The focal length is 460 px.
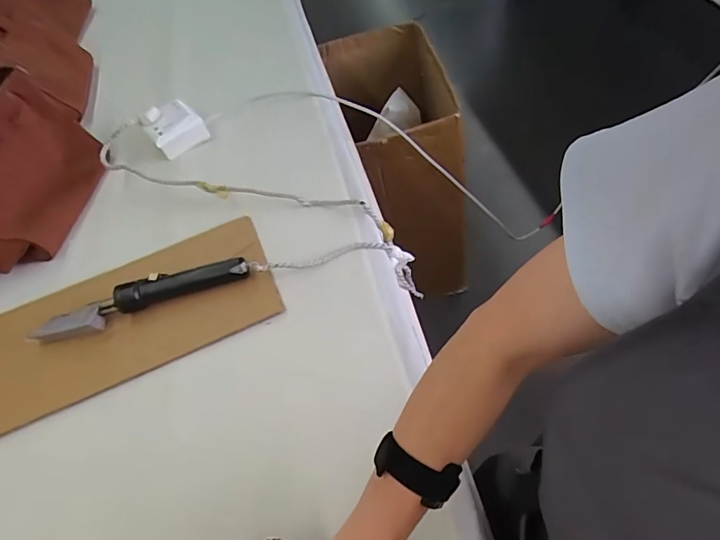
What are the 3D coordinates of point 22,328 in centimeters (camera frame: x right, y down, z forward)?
(-43.2, 7.5, 64.0)

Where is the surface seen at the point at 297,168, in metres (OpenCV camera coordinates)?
(-0.116, -0.192, 0.881)

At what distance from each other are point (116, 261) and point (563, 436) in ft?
2.239

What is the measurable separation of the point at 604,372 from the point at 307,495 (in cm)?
37.8

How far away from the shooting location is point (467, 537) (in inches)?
16.16

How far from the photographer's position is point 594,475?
0.723 ft

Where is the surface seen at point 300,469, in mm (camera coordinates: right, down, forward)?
(-62, 214, 501)

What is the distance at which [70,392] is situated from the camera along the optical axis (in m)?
0.580

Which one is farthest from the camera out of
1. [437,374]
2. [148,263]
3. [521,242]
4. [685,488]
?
[521,242]

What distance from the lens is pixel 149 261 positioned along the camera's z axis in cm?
67.4

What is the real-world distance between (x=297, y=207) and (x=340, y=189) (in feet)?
0.721

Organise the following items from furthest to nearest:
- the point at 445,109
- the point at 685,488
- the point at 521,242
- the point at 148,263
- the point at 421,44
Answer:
the point at 445,109, the point at 521,242, the point at 421,44, the point at 148,263, the point at 685,488

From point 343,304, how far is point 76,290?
1.206 ft

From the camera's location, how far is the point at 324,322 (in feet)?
1.949

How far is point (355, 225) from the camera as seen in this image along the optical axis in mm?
693

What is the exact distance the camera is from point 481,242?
4.104 ft

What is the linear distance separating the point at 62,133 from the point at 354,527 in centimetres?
74.8

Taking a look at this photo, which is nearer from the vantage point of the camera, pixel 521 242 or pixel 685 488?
pixel 685 488

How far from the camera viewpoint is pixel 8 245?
26.61 inches

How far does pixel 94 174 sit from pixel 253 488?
578 millimetres

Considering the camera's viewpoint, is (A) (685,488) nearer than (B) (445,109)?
Yes

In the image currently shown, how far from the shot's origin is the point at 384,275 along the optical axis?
64.2 centimetres

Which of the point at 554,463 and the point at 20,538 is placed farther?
the point at 20,538
